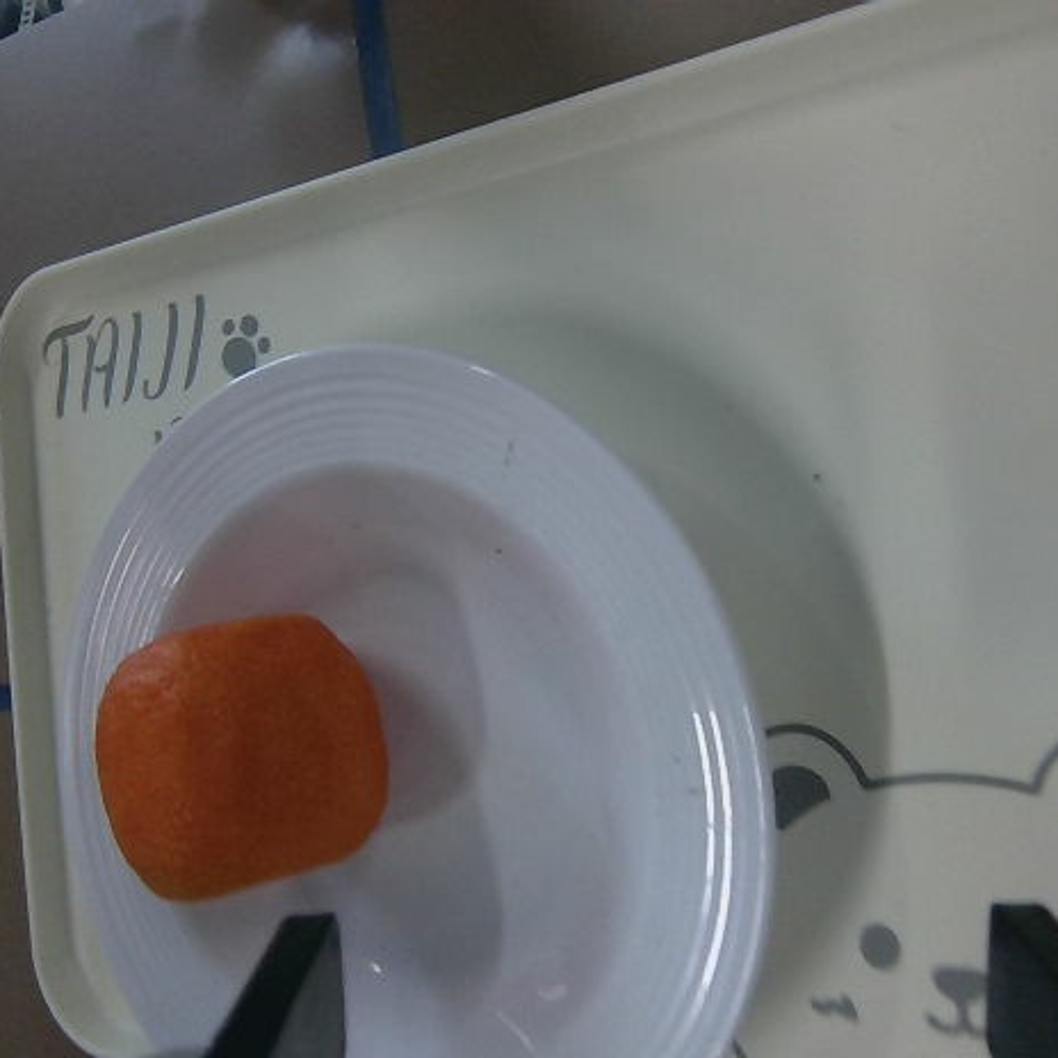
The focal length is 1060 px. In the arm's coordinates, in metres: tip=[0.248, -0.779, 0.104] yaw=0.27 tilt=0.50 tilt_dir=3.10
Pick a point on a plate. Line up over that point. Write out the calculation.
Plate: at (552, 906)
Going straight down, the gripper lands at: (823, 807)
Error right in the picture ≈ -0.073 m
Error up in the picture ≈ -0.032 m
Picture right, in the arm's axes = (cos(yaw), sin(yaw)) = (cos(0.27), sin(0.27)) = (0.964, 0.267)
Picture up, in the arm's axes = (-sin(yaw), cos(yaw)) = (-0.267, 0.964)
Move = error right × picture right + error up × picture up = -0.073 × (0.964, 0.267) + (-0.032) × (-0.267, 0.964) = (-0.062, -0.050) m
Goal = tip + move = (0.248, -0.779) + (-0.062, -0.050) = (0.186, -0.829) m
Length of the move = √((-0.062)² + (-0.050)²) = 0.080 m
Lined up before moving (within 0.02 m)? 0.080 ≥ 0.02, so no
